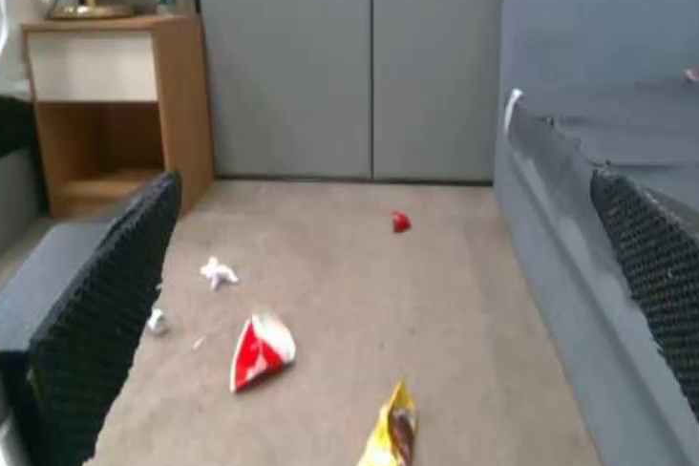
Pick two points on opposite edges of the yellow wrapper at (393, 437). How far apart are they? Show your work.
True span ≈ 5.9 cm
Edge pixels: (373, 429), (413, 446)
Apparent span = √((413 − 373)² + (446 − 429)²) = 43 px
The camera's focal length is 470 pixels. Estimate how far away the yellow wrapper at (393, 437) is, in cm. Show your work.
Distance = focal length × true span / apparent span = 470 × 5.9 / 43 = 64.5 cm
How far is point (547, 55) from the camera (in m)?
1.227
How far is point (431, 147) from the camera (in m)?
1.463
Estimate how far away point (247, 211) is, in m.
1.340
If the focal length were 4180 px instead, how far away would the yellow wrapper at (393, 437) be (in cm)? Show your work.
Distance = focal length × true span / apparent span = 4180 × 5.9 / 43 = 573.5 cm
